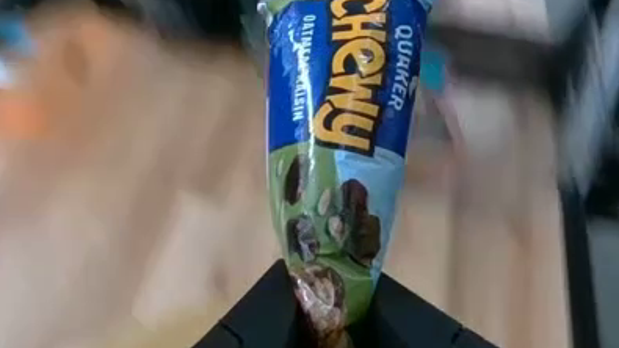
what's the gap in depth from the blue-and-green granola bar at pixel (348, 87) to the spot at pixel (237, 145)
Looks like 36.4 cm.
what is distance of the spot at pixel (395, 162) to the camera
Approximately 8.4 cm.
Measure the blue-and-green granola bar at pixel (348, 87) to the spot at pixel (287, 342), straight line.
4.1 cm or so.
The spot at pixel (469, 278) closer than the spot at pixel (287, 342)?
No.
Does the gap between the lens and the spot at pixel (524, 129) exceed 30 cm?
Yes.
The spot at pixel (495, 130) — depth?
46.4 cm from the camera.
